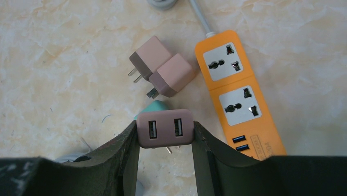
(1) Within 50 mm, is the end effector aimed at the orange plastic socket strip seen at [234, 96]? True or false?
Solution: false
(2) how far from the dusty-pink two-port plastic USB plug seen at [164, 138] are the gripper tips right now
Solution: 27 mm
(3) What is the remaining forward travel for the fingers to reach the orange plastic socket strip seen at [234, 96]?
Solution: 39 mm
